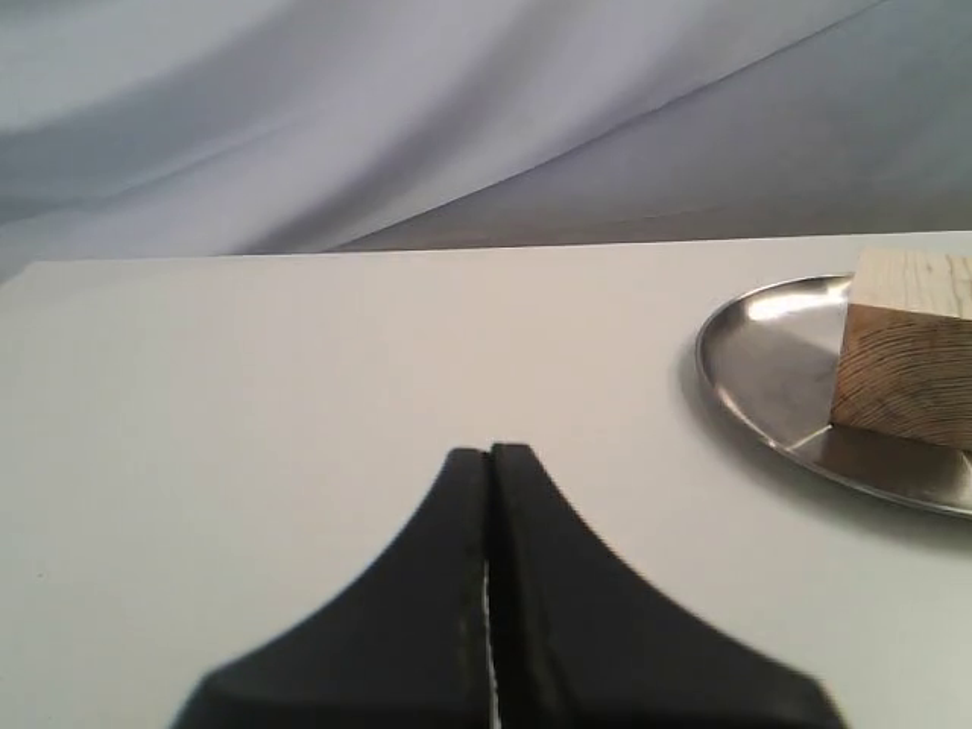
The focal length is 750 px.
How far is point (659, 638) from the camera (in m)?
0.063
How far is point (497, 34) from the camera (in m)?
0.774
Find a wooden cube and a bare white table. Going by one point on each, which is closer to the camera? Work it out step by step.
Wooden cube: pixel (912, 357), depth ≈ 39.6 cm
Bare white table: pixel (230, 395), depth ≈ 49.8 cm
Compare the depths: 39.6 < 49.8
Closer: wooden cube
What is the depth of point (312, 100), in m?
0.779
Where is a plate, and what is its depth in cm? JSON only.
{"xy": [760, 366], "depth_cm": 48.1}
